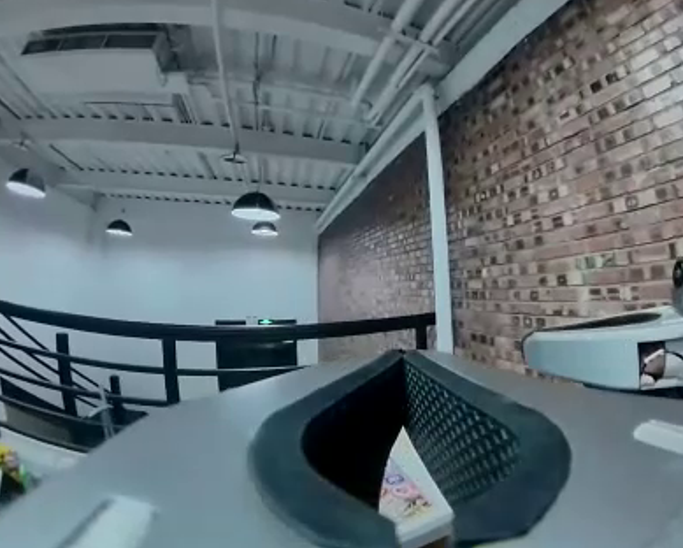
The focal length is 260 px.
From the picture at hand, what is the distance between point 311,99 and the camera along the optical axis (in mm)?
2369

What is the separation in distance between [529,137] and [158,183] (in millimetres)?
5637

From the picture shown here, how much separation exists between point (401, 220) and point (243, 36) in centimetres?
205.2

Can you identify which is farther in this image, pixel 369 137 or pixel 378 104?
pixel 369 137

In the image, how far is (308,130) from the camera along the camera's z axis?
9.872 ft

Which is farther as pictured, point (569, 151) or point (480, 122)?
point (480, 122)

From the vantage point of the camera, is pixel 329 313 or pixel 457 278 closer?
pixel 457 278

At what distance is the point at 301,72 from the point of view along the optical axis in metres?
1.989

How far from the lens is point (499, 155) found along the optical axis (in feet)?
3.680

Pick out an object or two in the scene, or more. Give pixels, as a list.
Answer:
- notebook [406,490]

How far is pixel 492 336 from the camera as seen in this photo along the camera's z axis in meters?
1.258

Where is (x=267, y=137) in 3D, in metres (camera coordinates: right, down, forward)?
(-0.961, -1.621, 3.002)

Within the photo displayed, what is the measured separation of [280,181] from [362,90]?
3499 millimetres

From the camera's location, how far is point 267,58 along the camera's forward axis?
1821mm

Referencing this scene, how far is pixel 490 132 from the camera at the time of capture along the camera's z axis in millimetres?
1156

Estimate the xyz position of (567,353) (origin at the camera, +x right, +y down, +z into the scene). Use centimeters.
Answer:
(12.3, 5.2, 11.6)

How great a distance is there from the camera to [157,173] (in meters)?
4.347

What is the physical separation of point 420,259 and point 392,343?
97.0cm
